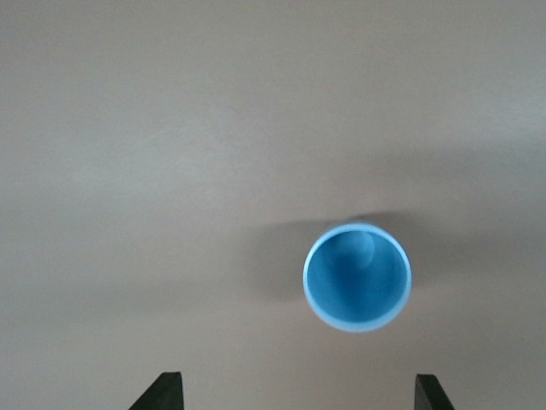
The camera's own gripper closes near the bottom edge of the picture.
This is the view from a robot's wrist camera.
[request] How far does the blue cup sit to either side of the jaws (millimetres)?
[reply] 42mm right
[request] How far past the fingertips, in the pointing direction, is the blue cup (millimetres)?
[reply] 218mm
